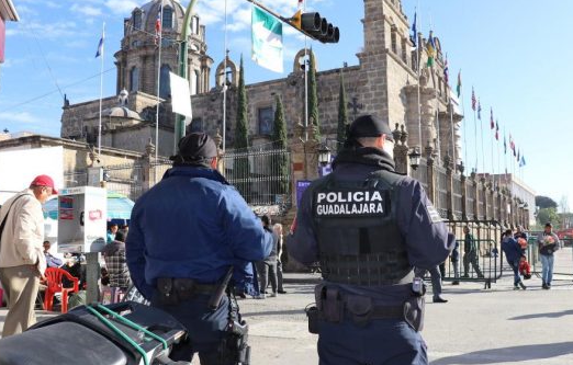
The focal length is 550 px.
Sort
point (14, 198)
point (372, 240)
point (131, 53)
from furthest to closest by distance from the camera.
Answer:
point (131, 53) → point (14, 198) → point (372, 240)

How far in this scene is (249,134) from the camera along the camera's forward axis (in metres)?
36.3

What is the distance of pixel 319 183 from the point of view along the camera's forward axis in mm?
3284

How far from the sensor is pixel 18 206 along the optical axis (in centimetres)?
589

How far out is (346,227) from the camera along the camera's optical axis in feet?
10.2

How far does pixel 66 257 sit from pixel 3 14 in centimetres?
770

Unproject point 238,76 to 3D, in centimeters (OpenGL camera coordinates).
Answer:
(-323, 723, -3705)

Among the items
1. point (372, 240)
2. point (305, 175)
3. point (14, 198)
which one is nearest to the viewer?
point (372, 240)

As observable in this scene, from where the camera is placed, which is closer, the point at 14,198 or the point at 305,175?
the point at 14,198

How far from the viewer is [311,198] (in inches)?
129

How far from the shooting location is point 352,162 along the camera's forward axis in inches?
129

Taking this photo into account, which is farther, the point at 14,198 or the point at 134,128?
the point at 134,128

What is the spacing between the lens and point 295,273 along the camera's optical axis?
19040 mm

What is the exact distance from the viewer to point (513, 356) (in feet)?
19.9

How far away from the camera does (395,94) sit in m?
32.0

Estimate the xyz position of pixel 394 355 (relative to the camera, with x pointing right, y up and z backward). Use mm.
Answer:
(560, -897, -2814)

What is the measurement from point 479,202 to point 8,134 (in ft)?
131

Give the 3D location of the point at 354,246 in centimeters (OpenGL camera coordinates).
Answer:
(38, -36, -307)

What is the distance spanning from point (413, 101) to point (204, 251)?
32.1 meters

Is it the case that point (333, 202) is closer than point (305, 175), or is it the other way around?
point (333, 202)

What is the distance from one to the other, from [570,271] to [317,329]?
2209 cm

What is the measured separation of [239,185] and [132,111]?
23603 mm

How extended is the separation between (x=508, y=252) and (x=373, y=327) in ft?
43.4
